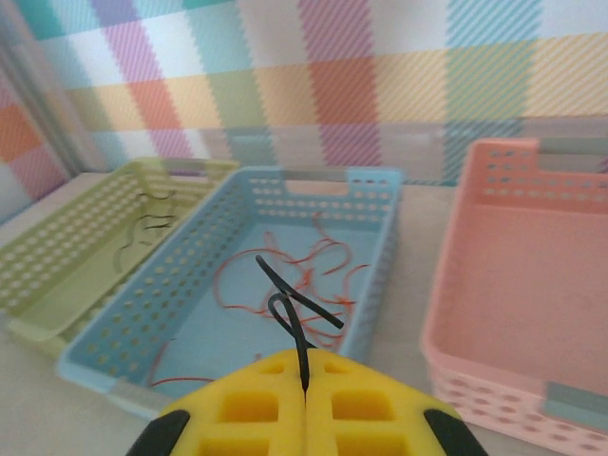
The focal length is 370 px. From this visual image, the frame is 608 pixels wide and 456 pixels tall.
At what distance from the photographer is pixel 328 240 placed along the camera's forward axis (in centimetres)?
44.7

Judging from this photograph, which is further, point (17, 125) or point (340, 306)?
point (17, 125)

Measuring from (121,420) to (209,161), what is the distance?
321 millimetres

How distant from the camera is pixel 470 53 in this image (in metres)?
0.420

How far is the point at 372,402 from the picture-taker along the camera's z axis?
0.234 feet

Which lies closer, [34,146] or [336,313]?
[336,313]

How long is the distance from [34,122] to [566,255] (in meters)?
0.936

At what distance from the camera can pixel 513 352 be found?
293 millimetres

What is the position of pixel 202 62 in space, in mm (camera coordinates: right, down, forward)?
(-146, -253, 561)

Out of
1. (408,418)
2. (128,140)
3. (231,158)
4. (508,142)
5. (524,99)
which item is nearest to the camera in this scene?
(408,418)

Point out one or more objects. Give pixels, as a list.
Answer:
- thin dark cable [291,312]

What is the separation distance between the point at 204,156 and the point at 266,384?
650mm

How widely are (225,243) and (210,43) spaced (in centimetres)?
30.2

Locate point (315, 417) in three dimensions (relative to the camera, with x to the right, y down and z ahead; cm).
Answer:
(0.3, 3.1, 6.2)

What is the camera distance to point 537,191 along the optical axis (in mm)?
405

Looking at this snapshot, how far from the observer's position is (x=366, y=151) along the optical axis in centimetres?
54.7

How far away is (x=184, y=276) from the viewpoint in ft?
1.280

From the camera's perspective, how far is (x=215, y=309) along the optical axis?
396 millimetres
